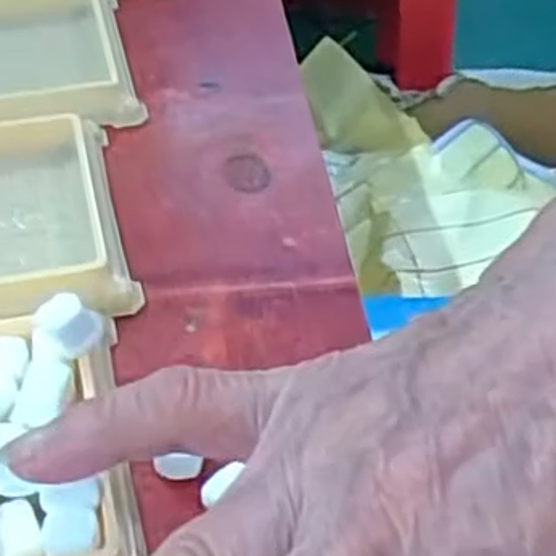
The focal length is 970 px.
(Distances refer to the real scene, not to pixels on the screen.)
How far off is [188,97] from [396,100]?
730mm

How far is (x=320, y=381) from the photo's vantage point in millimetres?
193

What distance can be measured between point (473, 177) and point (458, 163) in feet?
0.074

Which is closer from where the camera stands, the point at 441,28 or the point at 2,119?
the point at 2,119

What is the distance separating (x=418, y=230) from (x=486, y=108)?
209 mm

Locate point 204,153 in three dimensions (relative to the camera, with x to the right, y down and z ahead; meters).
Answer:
(-0.023, -0.039, 0.304)

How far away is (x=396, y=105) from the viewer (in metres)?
1.028

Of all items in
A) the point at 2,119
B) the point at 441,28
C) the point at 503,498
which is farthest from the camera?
the point at 441,28

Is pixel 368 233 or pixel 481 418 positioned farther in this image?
pixel 368 233

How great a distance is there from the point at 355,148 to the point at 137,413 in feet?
2.836

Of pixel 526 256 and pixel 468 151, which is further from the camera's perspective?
pixel 468 151

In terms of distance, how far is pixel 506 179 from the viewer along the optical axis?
102.2 cm

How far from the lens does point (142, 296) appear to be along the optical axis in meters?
0.260

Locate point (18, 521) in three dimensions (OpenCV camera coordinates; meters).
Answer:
(-0.054, 0.050, 0.201)

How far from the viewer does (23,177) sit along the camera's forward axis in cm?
29.1

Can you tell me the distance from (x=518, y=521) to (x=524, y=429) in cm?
1.7

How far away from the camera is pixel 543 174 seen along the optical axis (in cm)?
104.8

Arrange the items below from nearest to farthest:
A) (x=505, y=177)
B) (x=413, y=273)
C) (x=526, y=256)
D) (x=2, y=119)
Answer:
(x=526, y=256) → (x=2, y=119) → (x=413, y=273) → (x=505, y=177)

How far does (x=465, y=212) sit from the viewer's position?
0.954 meters

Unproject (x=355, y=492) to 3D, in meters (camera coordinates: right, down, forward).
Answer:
(0.013, 0.036, 0.168)

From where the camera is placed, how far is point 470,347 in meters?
0.189

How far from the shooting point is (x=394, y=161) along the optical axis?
102.4cm

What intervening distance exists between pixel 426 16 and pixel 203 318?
1098 millimetres
